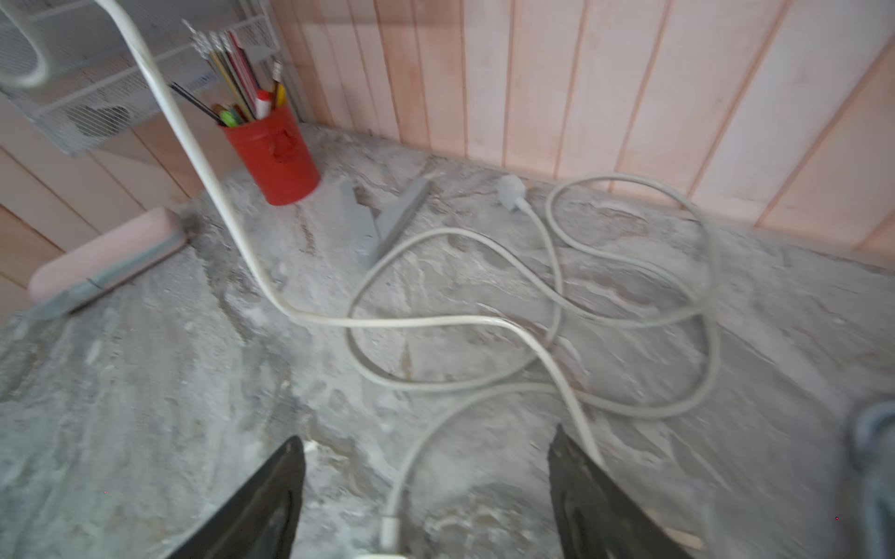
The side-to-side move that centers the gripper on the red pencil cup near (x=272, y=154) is 0.212 m to the left.
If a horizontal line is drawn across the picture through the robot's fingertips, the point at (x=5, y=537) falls below it.
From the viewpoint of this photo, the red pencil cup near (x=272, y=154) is 0.417 m away.
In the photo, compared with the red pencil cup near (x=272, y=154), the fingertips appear lower.
